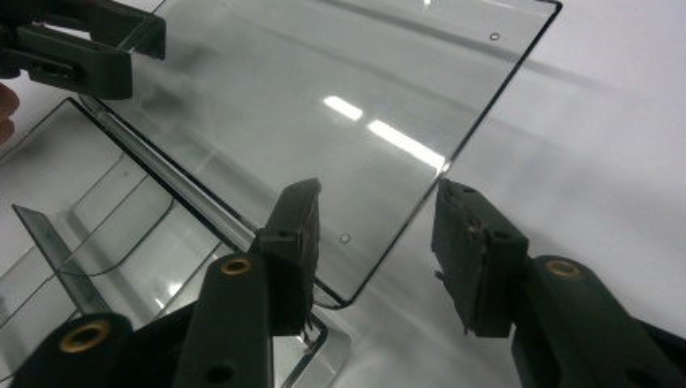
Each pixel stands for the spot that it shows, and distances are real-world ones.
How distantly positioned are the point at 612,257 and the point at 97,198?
25.0 centimetres

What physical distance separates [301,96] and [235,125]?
0.041 metres

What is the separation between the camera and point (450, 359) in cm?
12.3

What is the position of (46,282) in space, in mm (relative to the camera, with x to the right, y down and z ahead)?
(-155, 46, 183)

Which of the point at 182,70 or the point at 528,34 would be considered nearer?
the point at 528,34

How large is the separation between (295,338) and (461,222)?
8.4 centimetres

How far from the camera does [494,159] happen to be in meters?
0.151

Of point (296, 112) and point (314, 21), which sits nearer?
point (296, 112)

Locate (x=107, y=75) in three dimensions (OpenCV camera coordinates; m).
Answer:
(-0.102, -0.052, 0.152)

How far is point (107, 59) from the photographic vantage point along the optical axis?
0.148 metres

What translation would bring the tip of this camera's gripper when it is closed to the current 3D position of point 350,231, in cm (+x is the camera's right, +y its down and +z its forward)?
(-0.5, 1.0, 4.1)

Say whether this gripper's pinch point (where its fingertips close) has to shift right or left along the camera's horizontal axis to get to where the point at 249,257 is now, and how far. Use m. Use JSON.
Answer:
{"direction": "left", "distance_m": 0.028}

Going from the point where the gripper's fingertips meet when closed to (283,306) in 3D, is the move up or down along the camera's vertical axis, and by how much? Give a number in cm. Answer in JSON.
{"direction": "down", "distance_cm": 1.8}

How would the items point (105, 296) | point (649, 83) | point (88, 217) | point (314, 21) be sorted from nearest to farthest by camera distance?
1. point (649, 83)
2. point (105, 296)
3. point (88, 217)
4. point (314, 21)

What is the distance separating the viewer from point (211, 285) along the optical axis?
0.209 feet

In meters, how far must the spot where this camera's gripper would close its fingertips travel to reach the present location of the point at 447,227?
0.026

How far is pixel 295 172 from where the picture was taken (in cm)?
17.5

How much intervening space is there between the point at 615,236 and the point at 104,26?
0.859 feet

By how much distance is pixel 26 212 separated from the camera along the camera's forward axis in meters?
0.182

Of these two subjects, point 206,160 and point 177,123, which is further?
point 177,123

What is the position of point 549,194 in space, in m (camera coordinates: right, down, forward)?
(0.082, 0.001, 0.139)

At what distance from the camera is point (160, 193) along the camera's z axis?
0.189m

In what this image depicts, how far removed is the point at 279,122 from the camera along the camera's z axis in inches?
7.59

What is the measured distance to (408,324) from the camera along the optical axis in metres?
0.131

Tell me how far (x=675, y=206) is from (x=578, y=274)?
0.097m

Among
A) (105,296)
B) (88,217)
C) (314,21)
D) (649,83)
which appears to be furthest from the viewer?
(314,21)

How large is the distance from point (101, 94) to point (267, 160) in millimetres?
80
